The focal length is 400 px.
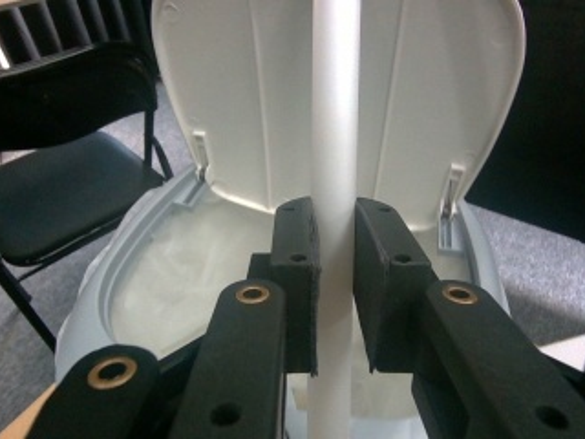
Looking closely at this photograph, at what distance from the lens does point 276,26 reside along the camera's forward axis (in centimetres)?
17.7

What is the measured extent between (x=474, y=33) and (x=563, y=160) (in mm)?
1071

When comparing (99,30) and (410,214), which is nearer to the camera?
(410,214)

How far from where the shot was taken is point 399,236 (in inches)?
3.50

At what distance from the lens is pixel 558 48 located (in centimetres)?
88.5

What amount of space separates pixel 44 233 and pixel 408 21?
0.85 m

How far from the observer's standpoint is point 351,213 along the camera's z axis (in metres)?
0.11

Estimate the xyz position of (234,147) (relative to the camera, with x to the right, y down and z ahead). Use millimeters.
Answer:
(-33, -42, 232)

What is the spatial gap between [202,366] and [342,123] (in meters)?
0.07

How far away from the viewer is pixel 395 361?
83 mm

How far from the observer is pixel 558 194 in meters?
1.08

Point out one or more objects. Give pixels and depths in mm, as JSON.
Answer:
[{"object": "long white rod", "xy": [335, 110], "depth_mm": 99}, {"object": "black chair", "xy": [46, 183], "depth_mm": 910}, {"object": "liner bag", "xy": [174, 275], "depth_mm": 260}, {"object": "raised lid", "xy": [419, 90], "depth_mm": 180}]

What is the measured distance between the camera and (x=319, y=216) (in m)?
0.11

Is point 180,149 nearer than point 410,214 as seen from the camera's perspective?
No

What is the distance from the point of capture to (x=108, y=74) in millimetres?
691

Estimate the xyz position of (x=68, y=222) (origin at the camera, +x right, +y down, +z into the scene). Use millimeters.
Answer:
(-463, 6, 822)

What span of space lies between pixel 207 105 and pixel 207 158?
0.117ft

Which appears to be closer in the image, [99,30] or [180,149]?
[180,149]
